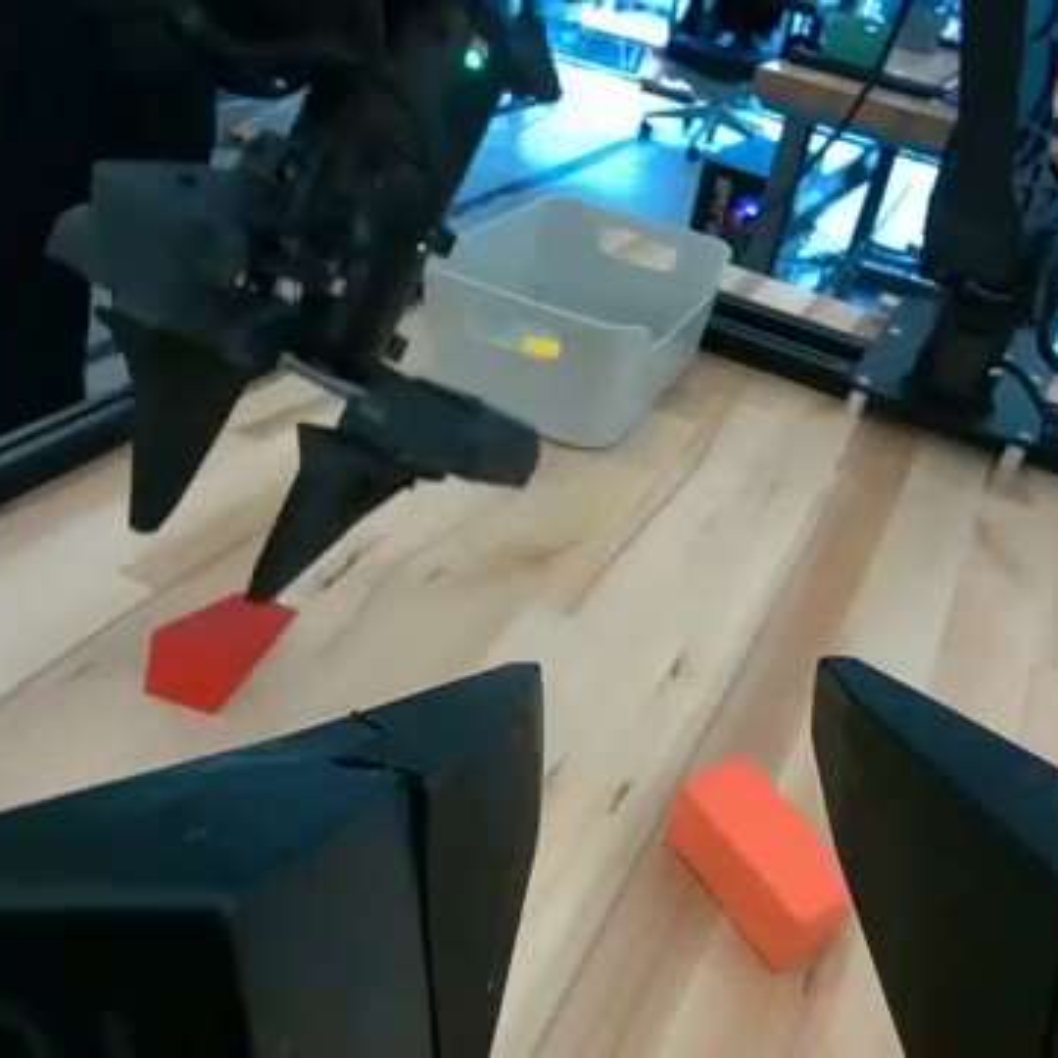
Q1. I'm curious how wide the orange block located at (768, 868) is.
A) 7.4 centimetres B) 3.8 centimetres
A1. B

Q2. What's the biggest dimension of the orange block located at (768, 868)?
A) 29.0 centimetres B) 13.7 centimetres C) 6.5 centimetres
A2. C

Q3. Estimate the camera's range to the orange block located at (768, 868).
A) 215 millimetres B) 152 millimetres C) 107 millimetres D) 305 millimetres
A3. D

